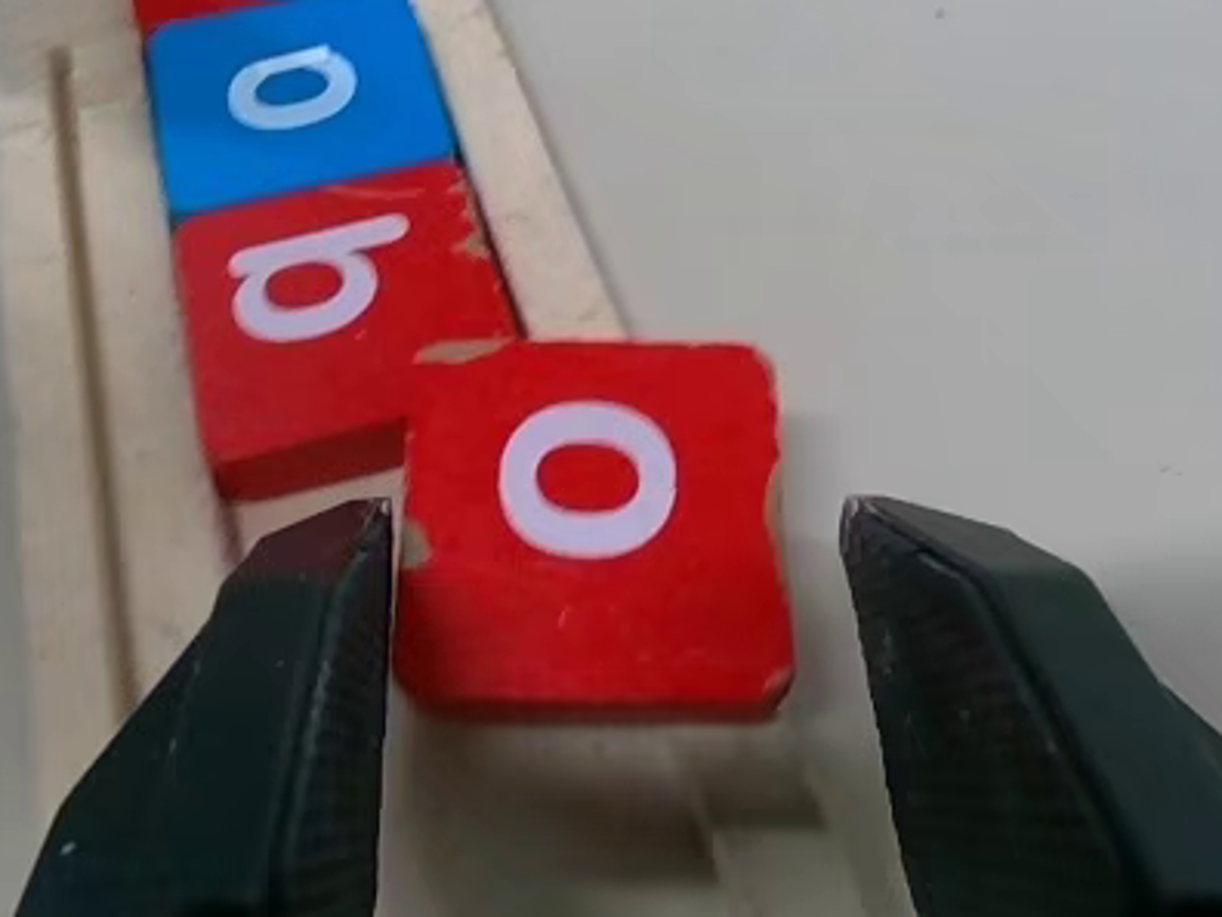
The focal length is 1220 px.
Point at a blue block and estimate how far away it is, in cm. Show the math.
Location: (285, 97)
Opposite edges: (156, 124), (431, 64)
Size in the image = sqrt((431 - 156)**2 + (124 - 64)**2) = 281 px
Actual size ~ 3.1 cm
Depth = focal length * actual size / size in the image = 1220 * 3.1 / 281 = 13.5 cm
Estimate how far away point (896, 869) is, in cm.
9.3
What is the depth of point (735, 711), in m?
0.096
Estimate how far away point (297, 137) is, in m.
0.131
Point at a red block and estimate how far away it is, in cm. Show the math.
Location: (594, 569)
Opposite edges: (408, 523), (772, 533)
Size in the image = sqrt((772 - 408)**2 + (533 - 523)**2) = 364 px
Actual size ~ 3.0 cm
Depth = focal length * actual size / size in the image = 1220 * 3.0 / 364 = 10.1 cm
